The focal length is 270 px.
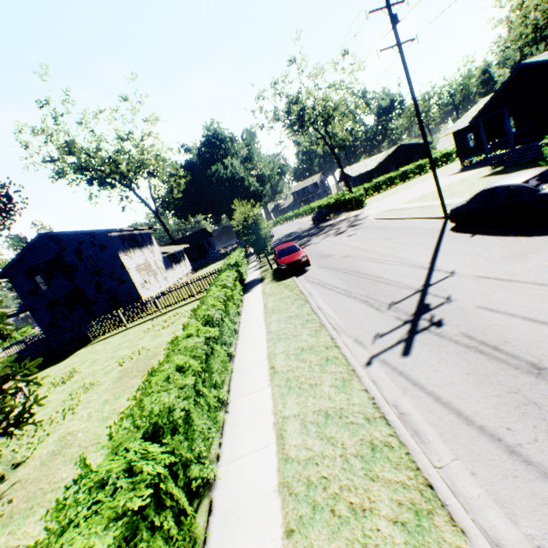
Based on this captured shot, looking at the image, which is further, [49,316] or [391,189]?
[391,189]

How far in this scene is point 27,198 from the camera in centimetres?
3216

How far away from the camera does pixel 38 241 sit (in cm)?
2495

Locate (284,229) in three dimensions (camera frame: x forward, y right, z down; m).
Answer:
(58.91, 2.30, -9.66)

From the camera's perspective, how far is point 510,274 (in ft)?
23.7

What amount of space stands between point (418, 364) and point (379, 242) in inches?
446

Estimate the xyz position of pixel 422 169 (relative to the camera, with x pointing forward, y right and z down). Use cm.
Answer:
(4822, 2614, -1831)

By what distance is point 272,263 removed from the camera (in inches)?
915

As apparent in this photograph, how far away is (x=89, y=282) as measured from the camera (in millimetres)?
25922

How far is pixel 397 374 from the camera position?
5492 millimetres

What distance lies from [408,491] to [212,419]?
13.2 ft

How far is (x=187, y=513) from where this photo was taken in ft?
13.9

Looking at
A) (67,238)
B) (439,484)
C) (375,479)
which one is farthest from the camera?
(67,238)

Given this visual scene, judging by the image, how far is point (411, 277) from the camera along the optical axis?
9.52m

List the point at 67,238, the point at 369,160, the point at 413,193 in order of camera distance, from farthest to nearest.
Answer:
the point at 369,160 → the point at 413,193 → the point at 67,238

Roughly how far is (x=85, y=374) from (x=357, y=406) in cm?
1525

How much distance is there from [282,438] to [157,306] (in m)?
20.2

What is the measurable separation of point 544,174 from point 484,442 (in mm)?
10250

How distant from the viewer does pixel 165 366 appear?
6047 mm

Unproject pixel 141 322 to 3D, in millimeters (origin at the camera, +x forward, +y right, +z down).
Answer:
(22375, -10803, 3951)

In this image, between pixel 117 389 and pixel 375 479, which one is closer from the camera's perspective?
pixel 375 479

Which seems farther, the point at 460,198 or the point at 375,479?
the point at 460,198

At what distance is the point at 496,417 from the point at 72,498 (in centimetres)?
563
